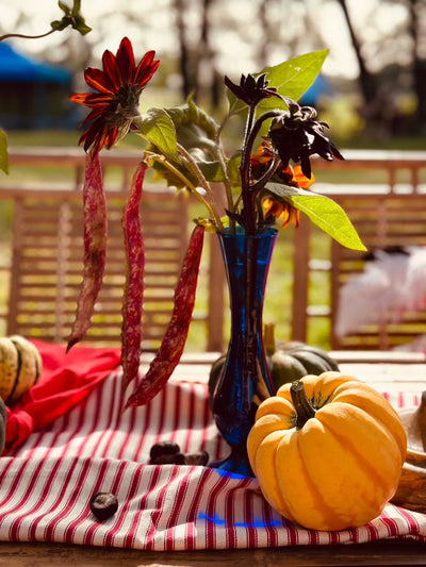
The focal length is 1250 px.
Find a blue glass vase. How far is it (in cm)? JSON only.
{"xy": [244, 344], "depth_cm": 104.2}
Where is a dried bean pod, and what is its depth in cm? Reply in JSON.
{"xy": [132, 280], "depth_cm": 99.6}
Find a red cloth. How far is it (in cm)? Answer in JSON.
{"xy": [58, 386], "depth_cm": 127.4}
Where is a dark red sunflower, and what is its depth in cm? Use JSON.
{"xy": [114, 96], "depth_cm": 97.3}
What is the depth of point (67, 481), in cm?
102.2
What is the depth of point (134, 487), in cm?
101.2
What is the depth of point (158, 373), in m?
1.012
